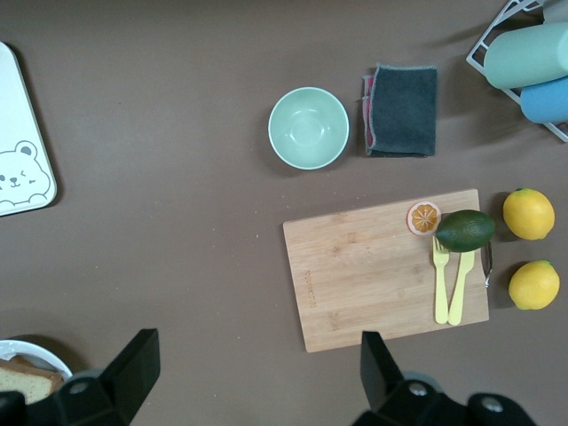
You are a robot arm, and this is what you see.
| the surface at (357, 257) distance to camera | 58 centimetres. |
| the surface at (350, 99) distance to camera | 55 centimetres. |
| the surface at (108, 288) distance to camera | 60 centimetres. |
